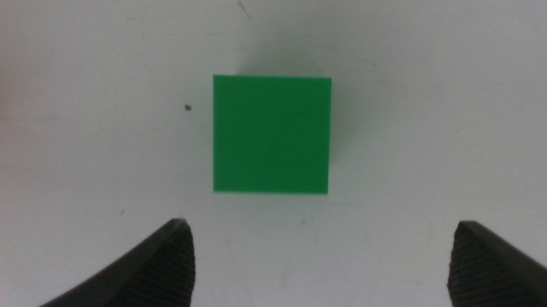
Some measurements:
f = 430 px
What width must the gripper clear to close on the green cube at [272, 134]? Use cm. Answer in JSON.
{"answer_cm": 5.0}

